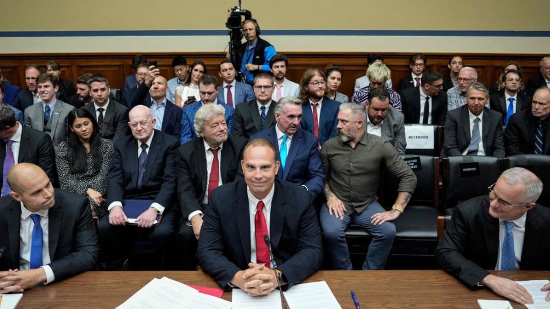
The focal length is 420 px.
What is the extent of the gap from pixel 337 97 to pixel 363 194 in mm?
1937

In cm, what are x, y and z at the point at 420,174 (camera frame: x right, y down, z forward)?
(117, 16, 340)

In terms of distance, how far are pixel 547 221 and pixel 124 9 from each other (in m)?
6.66

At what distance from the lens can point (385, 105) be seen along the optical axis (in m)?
3.76

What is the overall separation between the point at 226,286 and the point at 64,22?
6.55 metres

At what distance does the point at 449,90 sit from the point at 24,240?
4.98m

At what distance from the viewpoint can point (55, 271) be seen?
1.91m

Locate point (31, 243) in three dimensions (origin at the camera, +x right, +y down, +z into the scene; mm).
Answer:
(-1268, 466, 2155)

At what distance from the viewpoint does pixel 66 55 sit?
6.77m

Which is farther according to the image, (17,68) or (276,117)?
(17,68)

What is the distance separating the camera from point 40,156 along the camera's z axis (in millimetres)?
3370

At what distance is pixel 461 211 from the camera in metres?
2.15

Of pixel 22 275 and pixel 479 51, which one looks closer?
pixel 22 275

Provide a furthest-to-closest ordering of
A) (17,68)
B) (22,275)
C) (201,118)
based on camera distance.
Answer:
(17,68) → (201,118) → (22,275)

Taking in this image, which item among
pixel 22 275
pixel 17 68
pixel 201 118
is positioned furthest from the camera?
pixel 17 68

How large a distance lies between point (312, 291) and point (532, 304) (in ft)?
3.00

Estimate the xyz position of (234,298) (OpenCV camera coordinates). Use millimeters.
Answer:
(-173, 624, 1811)

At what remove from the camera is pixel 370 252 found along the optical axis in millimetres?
3005

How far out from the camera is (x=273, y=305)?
1.77 meters

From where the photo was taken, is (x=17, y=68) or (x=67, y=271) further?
(x=17, y=68)

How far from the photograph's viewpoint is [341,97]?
4.92 metres

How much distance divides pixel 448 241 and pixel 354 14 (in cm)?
550

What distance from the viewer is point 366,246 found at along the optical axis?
3.22 meters
